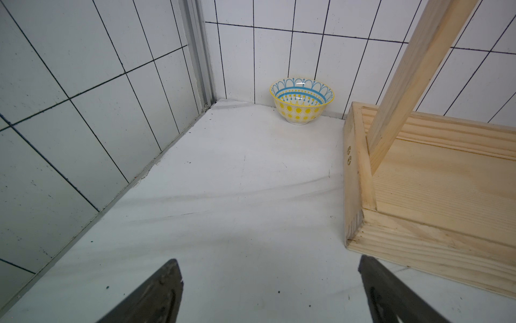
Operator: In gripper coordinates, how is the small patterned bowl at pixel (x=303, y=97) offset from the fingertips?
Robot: 8.0 centimetres right, 3.1 centimetres up, 32.7 centimetres forward.
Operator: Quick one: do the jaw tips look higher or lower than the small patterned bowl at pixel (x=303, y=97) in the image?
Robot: Lower.
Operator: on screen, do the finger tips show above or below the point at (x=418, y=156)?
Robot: Below.
